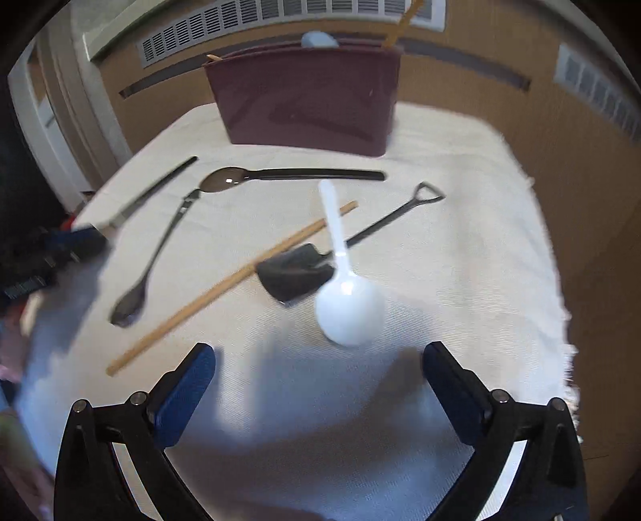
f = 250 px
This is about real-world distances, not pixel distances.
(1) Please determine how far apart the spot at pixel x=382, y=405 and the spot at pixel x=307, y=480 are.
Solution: Somewhere around 0.053 m.
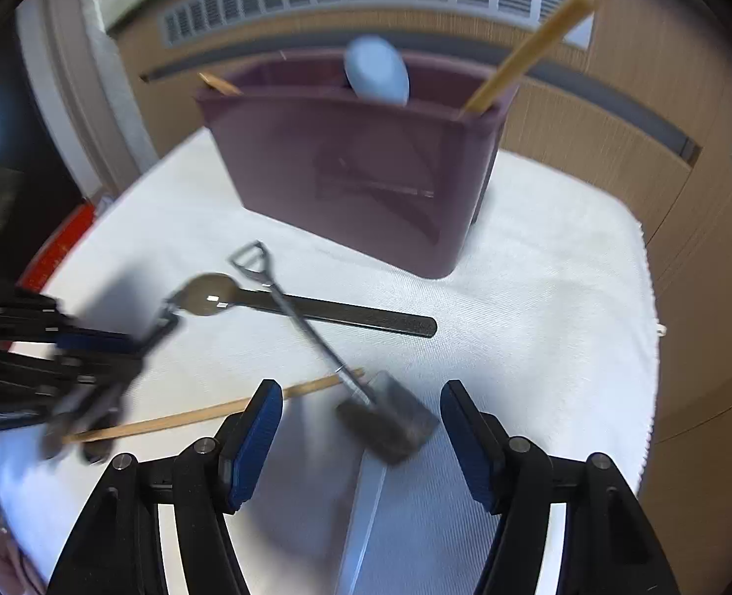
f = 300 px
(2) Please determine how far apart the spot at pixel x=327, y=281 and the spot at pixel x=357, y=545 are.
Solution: Somewhere around 0.146 m.
